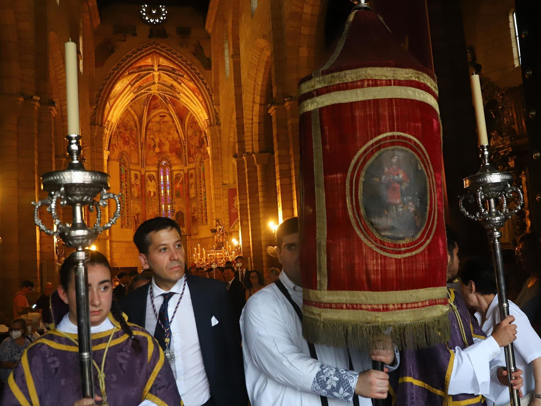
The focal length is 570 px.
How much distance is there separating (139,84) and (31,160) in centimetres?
1973

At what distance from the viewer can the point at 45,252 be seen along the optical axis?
12.0 metres

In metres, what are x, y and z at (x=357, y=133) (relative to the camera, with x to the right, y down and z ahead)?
(0.26, -0.21, 1.70)

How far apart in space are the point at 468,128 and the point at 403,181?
5.58 m

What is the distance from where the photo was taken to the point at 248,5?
16227 millimetres

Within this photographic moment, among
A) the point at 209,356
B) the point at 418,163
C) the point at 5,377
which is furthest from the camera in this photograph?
the point at 5,377

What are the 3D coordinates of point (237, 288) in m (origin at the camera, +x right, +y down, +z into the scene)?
(-0.54, 1.41, 9.31)

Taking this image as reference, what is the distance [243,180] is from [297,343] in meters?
15.6

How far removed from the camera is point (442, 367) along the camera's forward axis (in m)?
2.18

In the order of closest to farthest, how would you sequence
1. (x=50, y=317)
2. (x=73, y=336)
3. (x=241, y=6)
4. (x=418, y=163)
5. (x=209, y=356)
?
1. (x=418, y=163)
2. (x=73, y=336)
3. (x=209, y=356)
4. (x=50, y=317)
5. (x=241, y=6)

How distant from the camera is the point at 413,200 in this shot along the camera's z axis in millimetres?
1692

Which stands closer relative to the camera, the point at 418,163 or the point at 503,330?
the point at 418,163

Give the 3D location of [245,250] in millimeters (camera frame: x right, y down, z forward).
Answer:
(-783, 1490, 17748)

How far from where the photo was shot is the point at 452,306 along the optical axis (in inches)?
94.7

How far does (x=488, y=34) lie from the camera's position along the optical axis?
11.4 m

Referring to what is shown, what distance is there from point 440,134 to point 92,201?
3.67 feet

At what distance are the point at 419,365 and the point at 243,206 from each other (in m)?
16.0

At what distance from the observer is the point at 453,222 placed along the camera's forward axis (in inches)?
249

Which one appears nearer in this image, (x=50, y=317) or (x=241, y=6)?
(x=50, y=317)

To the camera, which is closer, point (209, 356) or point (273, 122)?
point (209, 356)

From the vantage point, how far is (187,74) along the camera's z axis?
26.6m

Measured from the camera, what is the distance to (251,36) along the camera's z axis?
15.9 m

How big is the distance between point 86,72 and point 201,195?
468 inches
